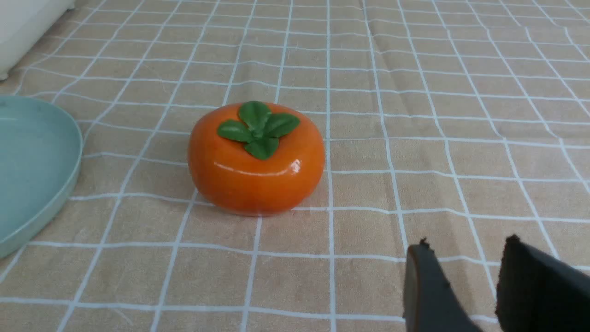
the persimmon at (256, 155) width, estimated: 9 cm
